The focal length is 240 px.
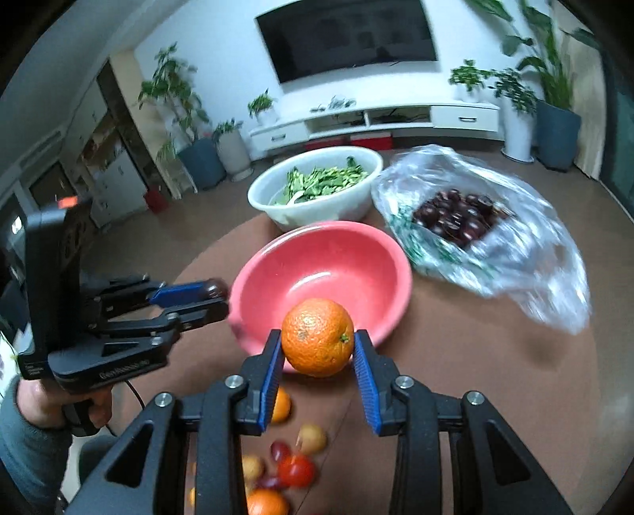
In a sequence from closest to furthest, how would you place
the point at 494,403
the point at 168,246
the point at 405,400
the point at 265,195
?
the point at 405,400
the point at 494,403
the point at 265,195
the point at 168,246

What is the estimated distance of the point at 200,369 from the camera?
271 mm

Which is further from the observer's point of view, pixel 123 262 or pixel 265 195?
pixel 123 262

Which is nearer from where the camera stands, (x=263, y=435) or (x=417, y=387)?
(x=417, y=387)

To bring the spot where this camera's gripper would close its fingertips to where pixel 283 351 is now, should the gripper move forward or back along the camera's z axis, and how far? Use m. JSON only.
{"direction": "back", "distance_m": 0.021}

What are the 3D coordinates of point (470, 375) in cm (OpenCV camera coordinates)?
(14.7, 9.6, 18.5)

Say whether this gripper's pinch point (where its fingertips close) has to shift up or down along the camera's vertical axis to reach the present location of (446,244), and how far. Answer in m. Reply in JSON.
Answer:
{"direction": "up", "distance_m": 0.070}

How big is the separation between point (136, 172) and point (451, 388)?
3733 millimetres

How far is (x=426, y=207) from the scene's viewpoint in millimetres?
302

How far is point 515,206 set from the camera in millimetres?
215

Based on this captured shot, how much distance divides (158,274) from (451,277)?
1.760 meters

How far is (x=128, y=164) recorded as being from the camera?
2311 mm

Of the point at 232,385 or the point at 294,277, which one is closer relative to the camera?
the point at 232,385

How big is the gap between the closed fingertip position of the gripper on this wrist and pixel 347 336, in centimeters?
2.4

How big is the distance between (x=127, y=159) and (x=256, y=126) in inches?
79.83

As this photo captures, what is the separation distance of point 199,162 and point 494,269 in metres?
2.556

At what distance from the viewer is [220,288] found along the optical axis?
0.598 feet

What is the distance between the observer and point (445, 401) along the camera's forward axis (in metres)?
0.067

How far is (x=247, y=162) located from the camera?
2.133m

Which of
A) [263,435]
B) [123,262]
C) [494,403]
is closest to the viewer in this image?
[494,403]

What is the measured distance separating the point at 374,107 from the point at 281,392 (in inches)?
74.34

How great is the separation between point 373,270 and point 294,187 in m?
0.224

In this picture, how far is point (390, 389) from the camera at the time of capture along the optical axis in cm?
7.3

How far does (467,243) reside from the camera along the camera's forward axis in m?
0.244

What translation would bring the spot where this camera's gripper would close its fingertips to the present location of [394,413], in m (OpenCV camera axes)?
(0.023, 0.006, -0.066)

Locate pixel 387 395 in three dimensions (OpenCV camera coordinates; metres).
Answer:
(0.023, 0.039, 0.070)

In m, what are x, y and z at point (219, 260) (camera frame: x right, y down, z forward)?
(-0.184, -0.027, 0.428)
